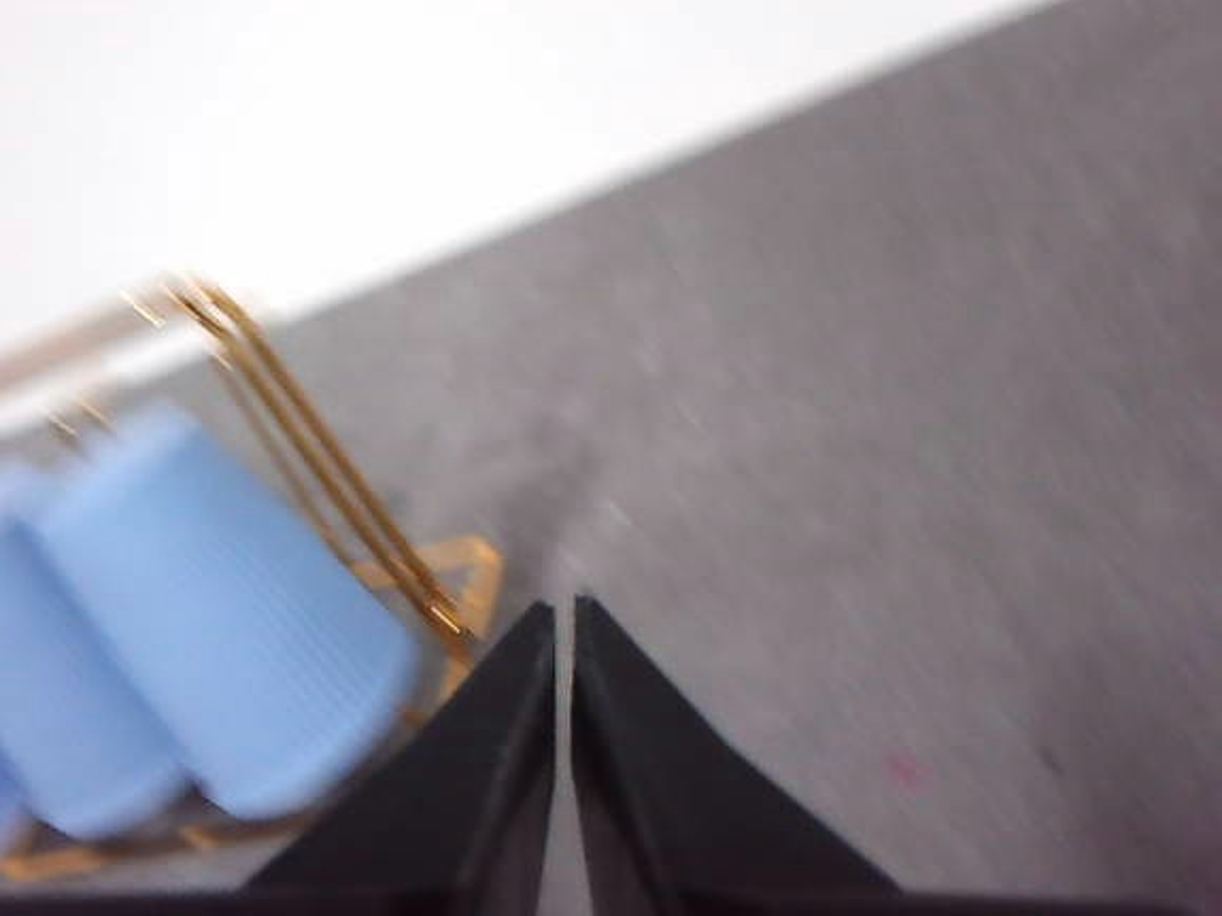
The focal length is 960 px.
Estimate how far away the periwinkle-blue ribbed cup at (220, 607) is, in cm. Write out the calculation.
True size ≈ 7.1 cm
Edges: (138, 687), (307, 526)
Size in pixels = √((307 − 138)² + (687 − 526)²) = 233 px
Depth = focal length × true size ÷ size in pixels = 960 × 7.1 ÷ 233 = 29.3 cm
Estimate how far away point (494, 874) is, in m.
0.078
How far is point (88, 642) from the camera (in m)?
0.325
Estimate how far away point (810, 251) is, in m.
0.512
